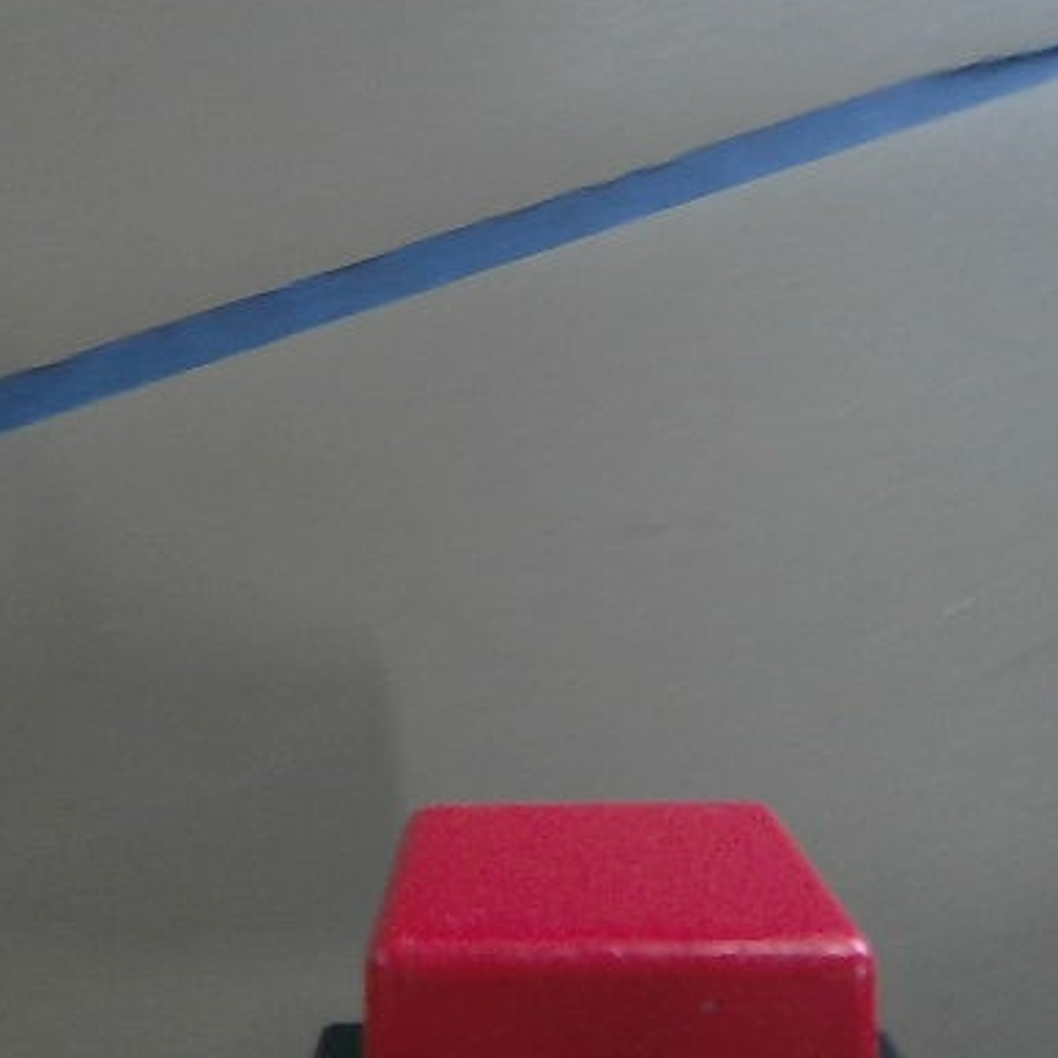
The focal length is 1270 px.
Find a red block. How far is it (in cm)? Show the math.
Position in the image: (604, 927)
Edge pixels: (376, 930), (859, 930)
Apparent size = 859 - 376 = 483 px
Actual size ≈ 5.1 cm
Distance from the camera = focal length × actual size / apparent size = 1270 × 5.1 / 483 = 13.4 cm
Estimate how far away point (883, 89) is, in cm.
26.5
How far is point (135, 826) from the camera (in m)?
0.221
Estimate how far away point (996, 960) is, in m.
0.236
